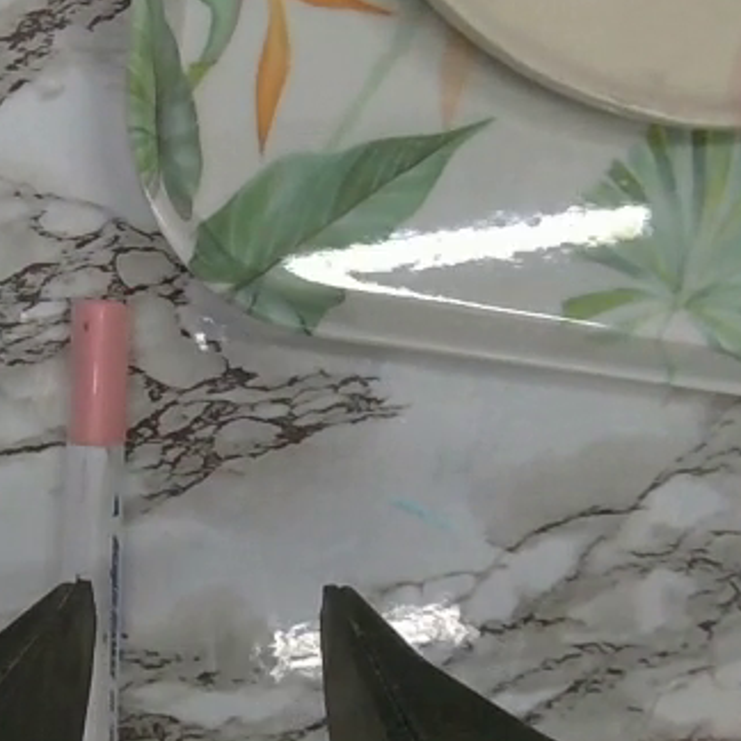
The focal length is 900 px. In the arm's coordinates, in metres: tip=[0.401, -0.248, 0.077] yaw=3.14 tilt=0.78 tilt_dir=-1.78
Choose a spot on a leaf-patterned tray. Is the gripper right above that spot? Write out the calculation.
Leaf-patterned tray: pixel (348, 172)
Where the gripper would land: (170, 546)
Gap right in the image ≈ 0.040 m
Gap up in the image ≈ 0.083 m
Image right, in the arm's axes = (cos(yaw), sin(yaw)) = (cos(3.14), sin(3.14)) = (-1.000, 0.002)
Image up, in the arm's axes = (-sin(yaw), cos(yaw)) = (-0.002, -1.000)
Move = gap right * image right + gap up * image up = 0.040 * (-1.000, 0.002) + 0.083 * (-0.002, -1.000) = (-0.040, -0.083) m
Target = tip + move = (0.401, -0.248) + (-0.040, -0.083) = (0.361, -0.331) m
Length of the move = sqrt((-0.040)^2 + (-0.083)^2) = 0.092 m
Lined up (within 0.02 m)? 0.092 >= 0.02, so no
